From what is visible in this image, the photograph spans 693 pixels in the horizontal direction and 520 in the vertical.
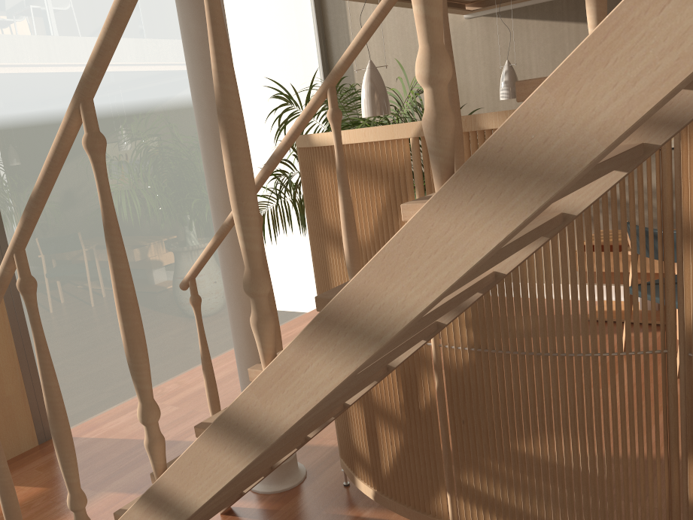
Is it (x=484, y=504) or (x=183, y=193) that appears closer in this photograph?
(x=484, y=504)

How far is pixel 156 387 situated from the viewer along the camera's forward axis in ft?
15.6

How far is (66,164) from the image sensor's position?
4182 millimetres

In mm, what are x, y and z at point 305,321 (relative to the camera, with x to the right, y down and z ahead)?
(-361, 547, 5905)

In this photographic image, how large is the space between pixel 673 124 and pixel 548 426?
106 cm

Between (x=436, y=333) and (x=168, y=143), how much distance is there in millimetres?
3298

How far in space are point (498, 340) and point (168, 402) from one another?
288 centimetres

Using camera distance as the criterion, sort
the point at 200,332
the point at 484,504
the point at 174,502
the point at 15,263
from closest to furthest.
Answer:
the point at 174,502 → the point at 15,263 → the point at 484,504 → the point at 200,332

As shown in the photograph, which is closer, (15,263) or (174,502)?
(174,502)

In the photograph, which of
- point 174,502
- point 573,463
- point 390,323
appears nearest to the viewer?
point 390,323

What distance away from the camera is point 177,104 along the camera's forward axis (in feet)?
16.1

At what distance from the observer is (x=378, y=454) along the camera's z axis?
2735mm

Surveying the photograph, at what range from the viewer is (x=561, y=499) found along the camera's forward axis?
2.25m

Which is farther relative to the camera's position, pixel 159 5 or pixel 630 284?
pixel 159 5

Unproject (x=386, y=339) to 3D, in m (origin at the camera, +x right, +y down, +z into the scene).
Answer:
(0.07, 0.13, 1.11)

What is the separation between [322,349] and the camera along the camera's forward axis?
3.92ft

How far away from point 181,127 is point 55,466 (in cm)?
250

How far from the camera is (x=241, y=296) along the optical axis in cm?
302

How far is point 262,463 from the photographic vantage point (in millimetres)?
2093

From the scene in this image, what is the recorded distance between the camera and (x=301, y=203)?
470 cm

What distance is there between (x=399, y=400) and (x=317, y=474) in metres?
0.97

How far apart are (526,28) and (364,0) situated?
1.70m

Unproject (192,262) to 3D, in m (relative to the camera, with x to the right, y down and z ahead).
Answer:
(-1.17, 0.02, 5.04)
